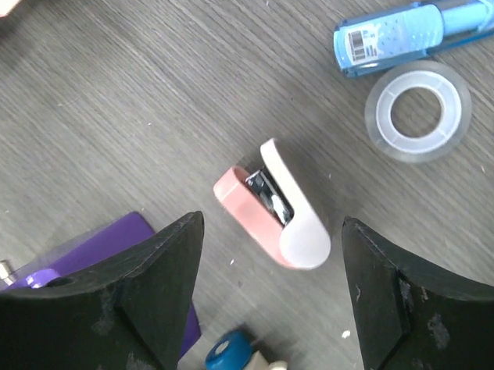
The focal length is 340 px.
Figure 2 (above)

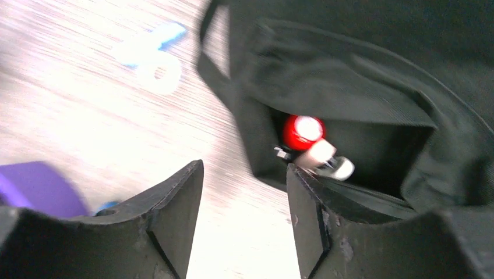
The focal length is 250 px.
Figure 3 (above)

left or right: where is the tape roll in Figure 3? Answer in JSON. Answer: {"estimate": "left"}
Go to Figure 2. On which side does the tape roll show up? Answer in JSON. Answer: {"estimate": "right"}
